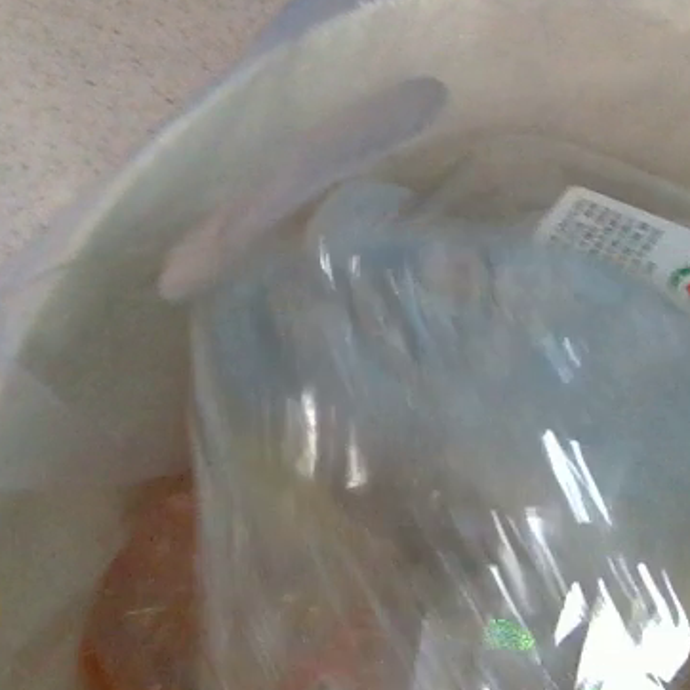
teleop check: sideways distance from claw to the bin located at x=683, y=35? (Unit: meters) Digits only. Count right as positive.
0.078
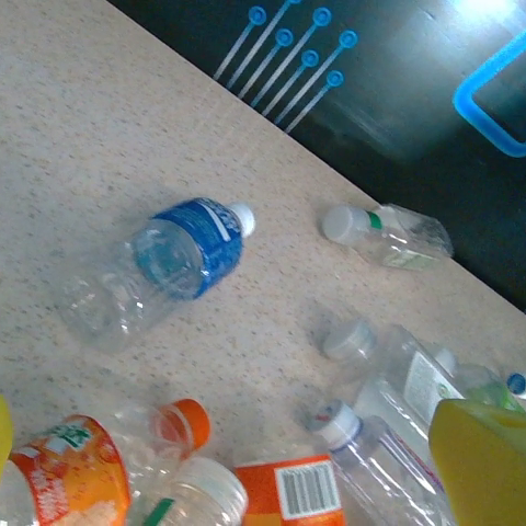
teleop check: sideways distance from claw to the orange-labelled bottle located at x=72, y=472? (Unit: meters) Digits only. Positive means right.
-0.059
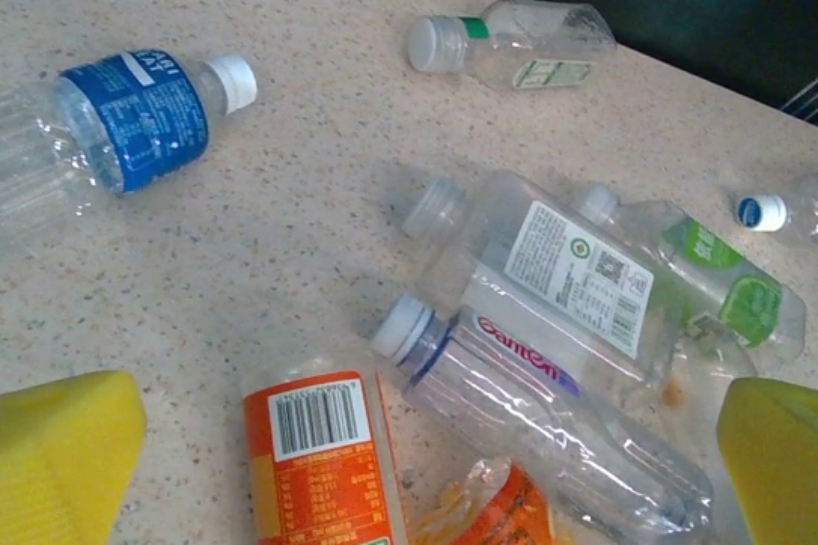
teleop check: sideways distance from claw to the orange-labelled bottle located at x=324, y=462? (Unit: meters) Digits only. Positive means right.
-0.038
